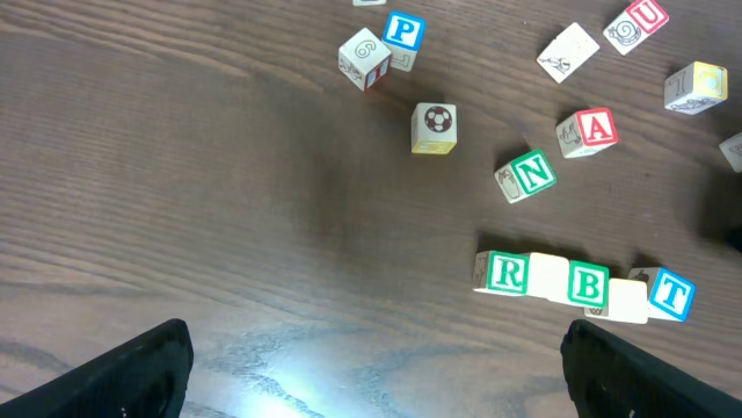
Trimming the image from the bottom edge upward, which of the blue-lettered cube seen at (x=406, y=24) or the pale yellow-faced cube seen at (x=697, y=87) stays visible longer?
The blue-lettered cube.

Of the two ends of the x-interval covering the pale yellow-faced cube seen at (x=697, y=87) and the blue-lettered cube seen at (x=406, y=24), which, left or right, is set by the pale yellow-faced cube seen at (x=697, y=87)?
Right.

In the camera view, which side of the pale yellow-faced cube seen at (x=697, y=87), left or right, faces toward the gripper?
Left.

